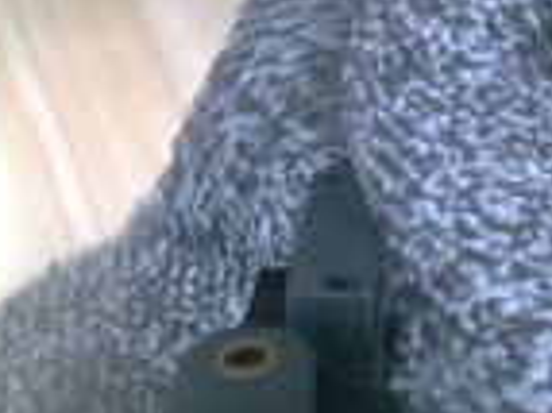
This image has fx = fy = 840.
Operator: does the camera sit more than 5 cm from point 299,117
Yes or no?
Robot: Yes.
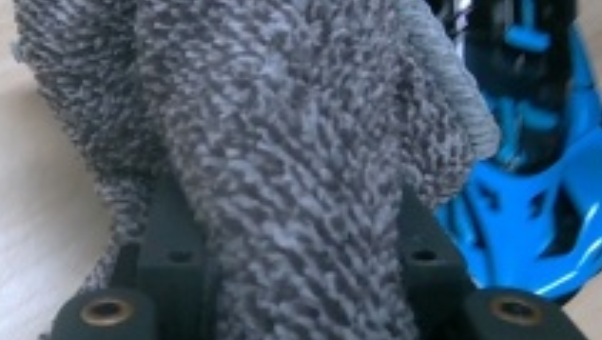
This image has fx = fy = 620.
Operator: does the camera sit more than 15 cm from the cloth at 255,115
Yes or no?
Robot: No.
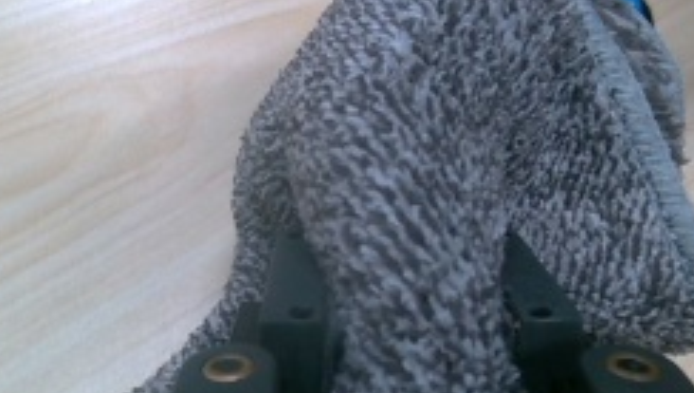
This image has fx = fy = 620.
Operator: does the camera sit more than 30 cm from point 186,4
Yes or no?
Robot: No.
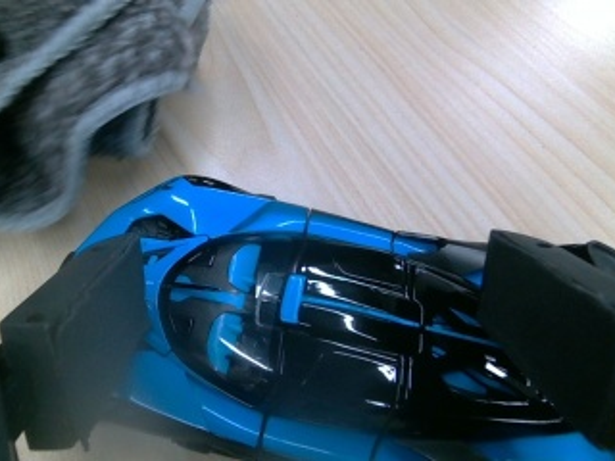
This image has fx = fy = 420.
Operator: does the camera sit more than 7 cm from point 216,98
Yes or no?
Robot: Yes.
